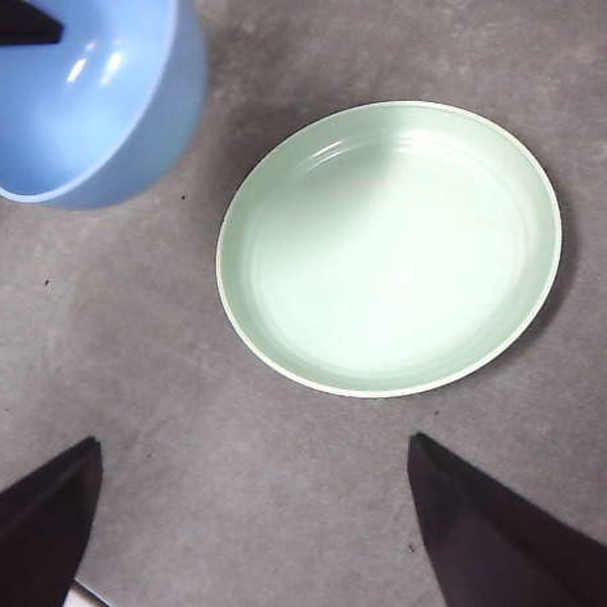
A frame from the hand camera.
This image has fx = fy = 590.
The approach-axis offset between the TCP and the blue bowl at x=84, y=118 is 26.2 cm.
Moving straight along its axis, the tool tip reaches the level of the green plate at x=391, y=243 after 25.8 cm.
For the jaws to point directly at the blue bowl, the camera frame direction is up.
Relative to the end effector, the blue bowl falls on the left.
